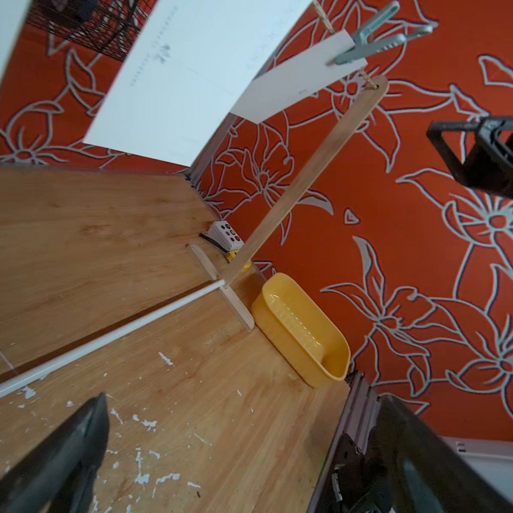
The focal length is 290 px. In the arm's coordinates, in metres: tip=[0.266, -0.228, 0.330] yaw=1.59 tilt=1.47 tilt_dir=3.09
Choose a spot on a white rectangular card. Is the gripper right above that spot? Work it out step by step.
White rectangular card: pixel (204, 45)
Spot straight below the gripper: below the image
Error right in the image ≈ -0.072 m
Error up in the image ≈ 0.151 m
Image right, in the arm's axes = (cos(yaw), sin(yaw)) = (cos(1.59), sin(1.59)) = (-0.019, 1.000)
Image up, in the arm's axes = (-sin(yaw), cos(yaw)) = (-1.000, -0.019)
Move = error right × image right + error up × image up = -0.072 × (-0.019, 1.000) + 0.151 × (-1.000, -0.019) = (-0.150, -0.075) m
Goal = tip + move = (0.266, -0.228) + (-0.150, -0.075) = (0.116, -0.303) m
Distance to move = √((-0.150)² + (-0.075)²) = 0.168 m
Lined up (within 0.02 m)? 0.168 ≥ 0.02, so no
